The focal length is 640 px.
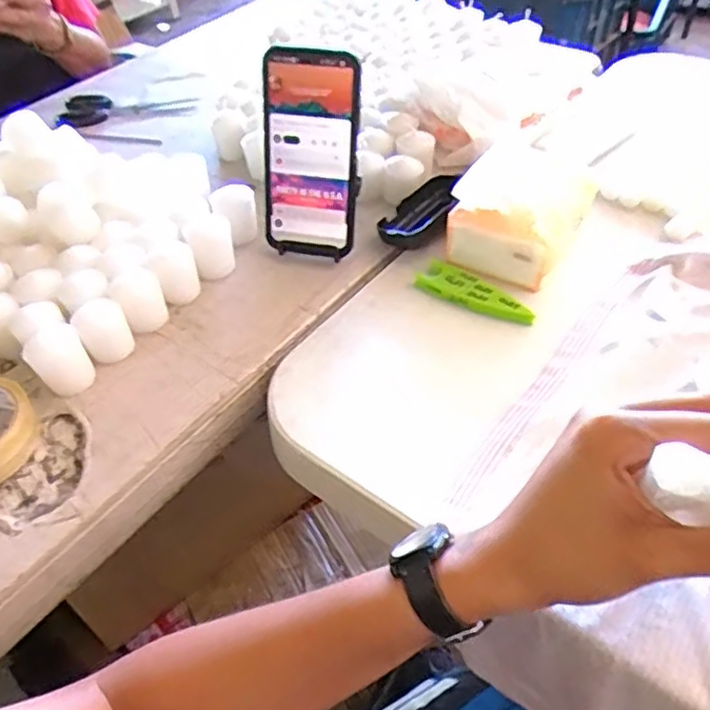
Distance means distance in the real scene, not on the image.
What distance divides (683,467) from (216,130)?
24.24 inches

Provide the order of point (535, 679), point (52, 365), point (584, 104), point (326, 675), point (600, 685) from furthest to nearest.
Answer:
point (584, 104) > point (52, 365) > point (535, 679) > point (600, 685) > point (326, 675)

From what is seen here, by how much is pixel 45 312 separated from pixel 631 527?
434 mm

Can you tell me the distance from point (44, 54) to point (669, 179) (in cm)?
93.6

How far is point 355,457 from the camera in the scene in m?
0.458

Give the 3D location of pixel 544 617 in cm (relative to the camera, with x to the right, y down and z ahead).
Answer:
(10.5, 14.6, 35.8)

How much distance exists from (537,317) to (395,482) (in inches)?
7.23

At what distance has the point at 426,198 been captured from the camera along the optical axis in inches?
25.11

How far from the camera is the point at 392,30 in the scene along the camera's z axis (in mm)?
864

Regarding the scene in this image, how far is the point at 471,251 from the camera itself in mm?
548

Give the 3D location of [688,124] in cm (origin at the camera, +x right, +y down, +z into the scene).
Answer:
(39.0, -26.9, 75.3)

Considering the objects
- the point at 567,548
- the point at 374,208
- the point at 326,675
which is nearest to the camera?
the point at 567,548

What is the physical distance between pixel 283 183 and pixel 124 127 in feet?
1.199

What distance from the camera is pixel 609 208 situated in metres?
0.605

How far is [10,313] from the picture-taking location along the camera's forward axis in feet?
1.626

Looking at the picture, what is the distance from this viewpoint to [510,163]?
56.9 cm

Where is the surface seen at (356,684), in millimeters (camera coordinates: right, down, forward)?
(1, 156, 305)

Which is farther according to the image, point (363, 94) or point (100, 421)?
point (363, 94)

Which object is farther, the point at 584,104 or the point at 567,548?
the point at 584,104

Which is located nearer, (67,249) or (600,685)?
(600,685)

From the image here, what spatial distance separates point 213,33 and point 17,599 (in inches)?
35.69

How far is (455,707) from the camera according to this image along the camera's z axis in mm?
485

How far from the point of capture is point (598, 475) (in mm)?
255
